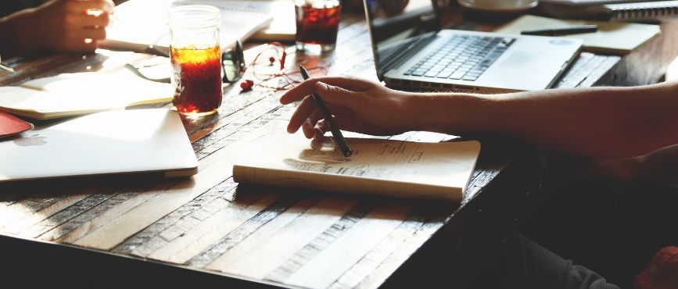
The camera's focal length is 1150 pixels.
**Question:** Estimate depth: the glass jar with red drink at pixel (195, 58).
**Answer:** The glass jar with red drink at pixel (195, 58) has a depth from the camera of 1.28 m.

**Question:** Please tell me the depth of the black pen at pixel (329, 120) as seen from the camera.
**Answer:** Looking through the camera, the black pen at pixel (329, 120) is about 1.18 m away.

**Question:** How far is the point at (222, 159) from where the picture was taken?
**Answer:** Seen from the camera, the point at (222, 159) lies at a depth of 1.18 m.

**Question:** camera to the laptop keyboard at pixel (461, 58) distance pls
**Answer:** The z-distance from the camera to the laptop keyboard at pixel (461, 58) is 1.51 m.

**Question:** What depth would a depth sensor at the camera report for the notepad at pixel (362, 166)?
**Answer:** The depth of the notepad at pixel (362, 166) is 1.12 m.

